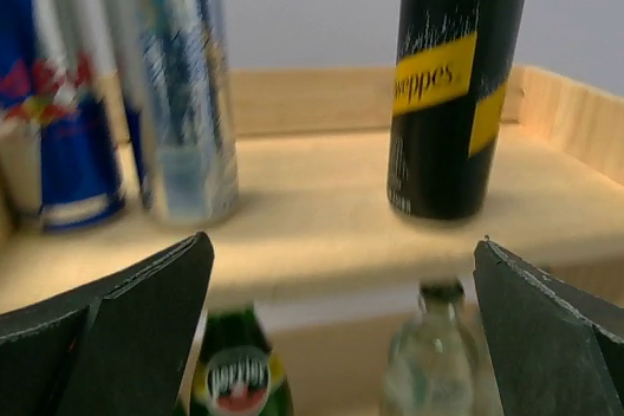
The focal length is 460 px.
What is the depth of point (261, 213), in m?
0.267
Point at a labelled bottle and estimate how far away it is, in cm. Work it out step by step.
Position in the image: (241, 403)
Opposite edges: (192, 389), (288, 389)
Size in pixels = 288 − 192 = 96 px
Actual size ≈ 6.1 cm
Distance from the camera = focal length × actual size ÷ size in pixels = 460 × 6.1 ÷ 96 = 29.2 cm
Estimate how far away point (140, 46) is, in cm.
20.2
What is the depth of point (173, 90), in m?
0.214
